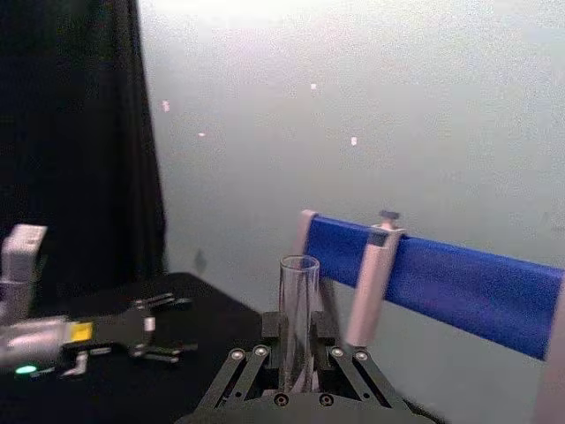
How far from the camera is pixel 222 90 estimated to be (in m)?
0.72

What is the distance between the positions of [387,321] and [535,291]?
0.26 m

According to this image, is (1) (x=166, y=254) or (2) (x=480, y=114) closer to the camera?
(2) (x=480, y=114)

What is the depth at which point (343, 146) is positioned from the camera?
51.6cm

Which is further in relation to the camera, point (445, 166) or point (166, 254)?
point (166, 254)

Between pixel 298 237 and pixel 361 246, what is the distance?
0.301ft

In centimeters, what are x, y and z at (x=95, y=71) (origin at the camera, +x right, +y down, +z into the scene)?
(-48.4, -37.0, 90.2)

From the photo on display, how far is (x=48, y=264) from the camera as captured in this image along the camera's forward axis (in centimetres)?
89.4

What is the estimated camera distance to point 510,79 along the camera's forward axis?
34.6 cm

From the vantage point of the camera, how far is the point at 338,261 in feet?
1.31

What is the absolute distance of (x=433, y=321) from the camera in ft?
1.47

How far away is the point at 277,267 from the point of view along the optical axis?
0.68 metres

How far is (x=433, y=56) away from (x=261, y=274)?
498 mm

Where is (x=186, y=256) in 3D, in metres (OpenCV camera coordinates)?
(-0.263, 0.124, 0.975)

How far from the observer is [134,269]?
1036mm

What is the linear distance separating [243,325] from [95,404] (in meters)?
0.28

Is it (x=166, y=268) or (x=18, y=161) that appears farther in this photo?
(x=166, y=268)
